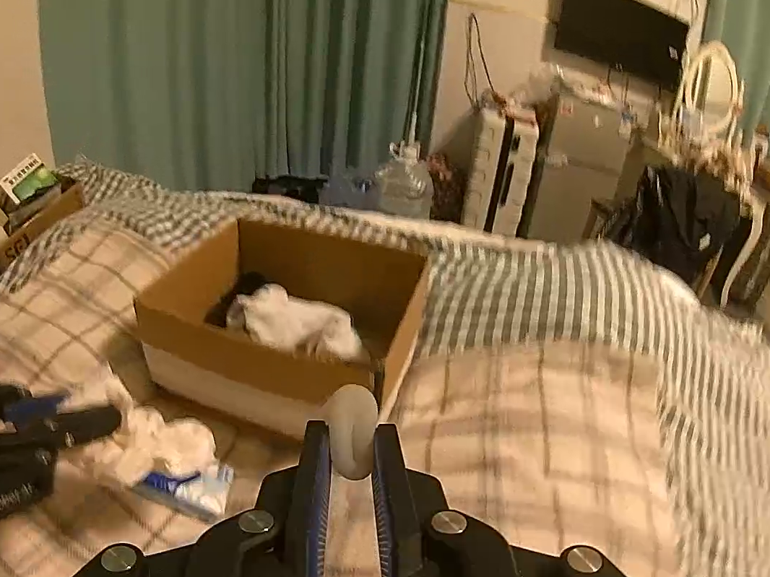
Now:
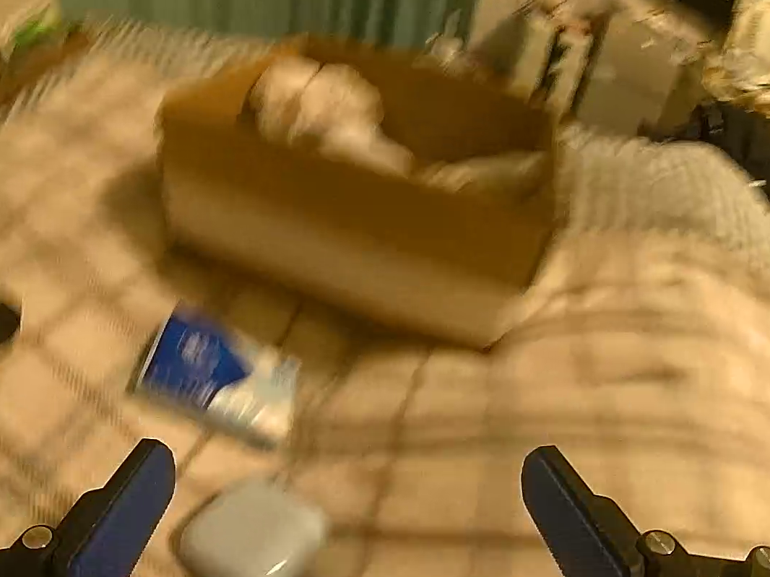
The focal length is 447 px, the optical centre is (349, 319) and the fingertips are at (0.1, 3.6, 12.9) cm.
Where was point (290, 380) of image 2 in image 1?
[228, 479]
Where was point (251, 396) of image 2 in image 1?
[202, 488]
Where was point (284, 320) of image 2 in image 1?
[231, 438]
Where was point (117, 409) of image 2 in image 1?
[120, 495]
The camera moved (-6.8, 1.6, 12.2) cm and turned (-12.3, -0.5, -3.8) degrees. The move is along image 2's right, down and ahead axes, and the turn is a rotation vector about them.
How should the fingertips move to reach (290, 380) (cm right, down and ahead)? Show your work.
Same point in image 1: (228, 479)
Lens distortion: too large to triangulate
Estimated depth ~ 22.3 cm
Right of the camera = (x - centre x) * depth / focal length = (290 - 349) * 22.3 / 447 = -2.9 cm
Down from the camera = (y - centre y) * depth / focal length = (380 - 319) * 22.3 / 447 = 3.0 cm
From the fingertips = (right, down, depth) - fingertips = (-2.9, 3.0, 22.3) - (0.1, 3.6, 12.9) = (-3.0, -0.6, 9.4) cm
Between the fingers? no
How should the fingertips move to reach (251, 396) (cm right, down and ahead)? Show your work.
Same point in image 1: (202, 488)
Lens distortion: too large to triangulate
Estimated depth ~ 19.6 cm
Right of the camera ~ -4.4 cm
Down from the camera ~ 3.5 cm
From the fingertips = (right, down, depth) - fingertips = (-4.4, 3.5, 19.6) - (0.1, 3.6, 12.9) = (-4.5, -0.1, 6.7) cm
Between the fingers? no
